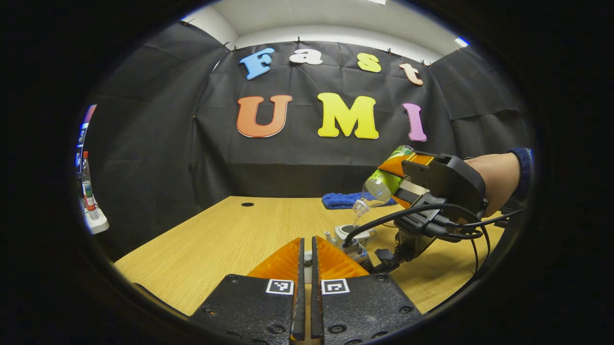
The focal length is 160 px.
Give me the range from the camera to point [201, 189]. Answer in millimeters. It's 692 millimeters away.
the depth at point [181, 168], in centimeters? Maybe 59.1 centimeters.
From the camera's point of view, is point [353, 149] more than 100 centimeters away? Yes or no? no
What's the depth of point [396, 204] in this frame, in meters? 0.562 meters.
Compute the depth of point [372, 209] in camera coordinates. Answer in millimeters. Around 532 millimeters.
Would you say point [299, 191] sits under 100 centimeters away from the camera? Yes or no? yes
